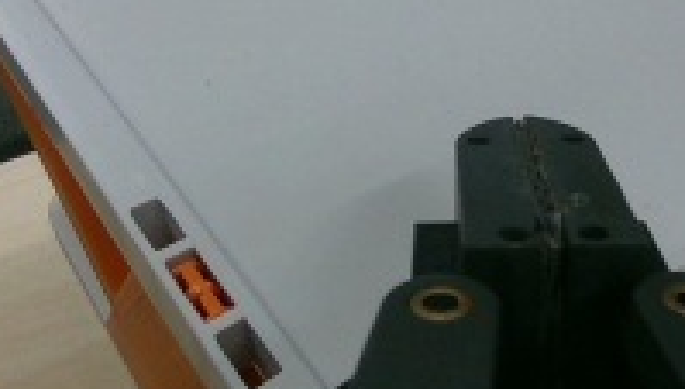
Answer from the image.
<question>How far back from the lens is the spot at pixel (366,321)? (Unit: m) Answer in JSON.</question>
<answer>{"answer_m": 0.086}</answer>
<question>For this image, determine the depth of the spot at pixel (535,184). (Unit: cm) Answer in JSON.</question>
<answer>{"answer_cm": 8.5}</answer>
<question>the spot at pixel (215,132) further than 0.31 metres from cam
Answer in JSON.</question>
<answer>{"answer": false}</answer>
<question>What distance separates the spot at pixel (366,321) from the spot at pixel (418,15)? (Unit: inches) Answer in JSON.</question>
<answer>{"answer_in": 3.2}</answer>
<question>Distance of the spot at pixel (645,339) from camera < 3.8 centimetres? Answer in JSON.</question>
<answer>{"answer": false}</answer>
